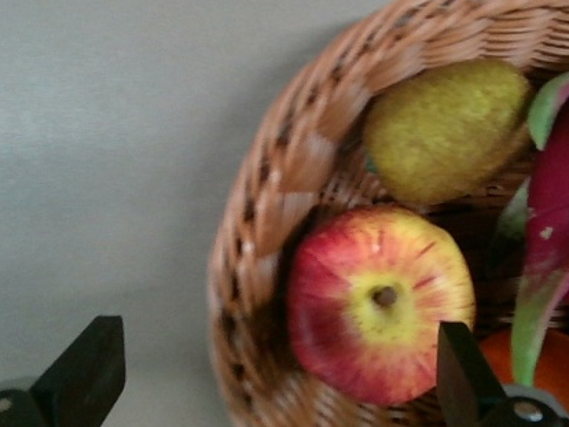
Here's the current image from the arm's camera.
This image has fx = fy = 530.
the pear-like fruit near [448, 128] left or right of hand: right
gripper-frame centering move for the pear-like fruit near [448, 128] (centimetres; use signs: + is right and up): [6, 7]
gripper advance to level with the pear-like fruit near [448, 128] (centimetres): 3
